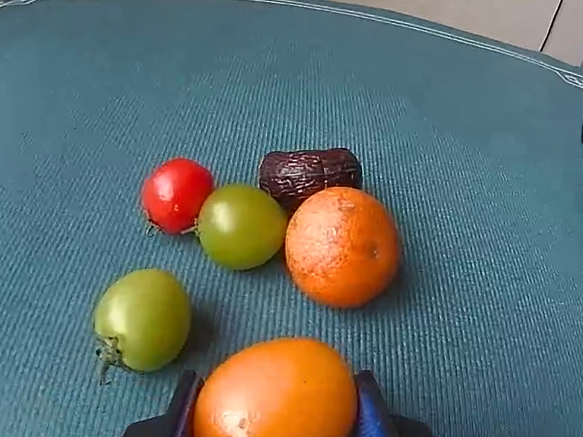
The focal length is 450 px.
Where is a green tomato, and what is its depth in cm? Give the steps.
Location: (240, 219)
Endpoints: (228, 267), (255, 186)
Apparent span = √((255 - 228)² + (267 - 186)²) = 85 px
True span ≈ 2.9 cm
Distance from the camera = focal length · true span / apparent span = 450 · 2.9 / 85 = 15.4 cm
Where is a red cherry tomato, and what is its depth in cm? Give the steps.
Location: (175, 190)
Endpoints: (156, 226), (192, 160)
Apparent span = √((192 - 156)² + (226 - 160)²) = 75 px
True span ≈ 2.7 cm
Distance from the camera = focal length · true span / apparent span = 450 · 2.7 / 75 = 16.2 cm
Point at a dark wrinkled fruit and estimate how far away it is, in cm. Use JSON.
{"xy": [288, 176], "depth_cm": 16.0}
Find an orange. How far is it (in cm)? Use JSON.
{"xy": [276, 411], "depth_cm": 9.9}
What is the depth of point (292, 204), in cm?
16.1
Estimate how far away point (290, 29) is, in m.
0.322
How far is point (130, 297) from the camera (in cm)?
12.2
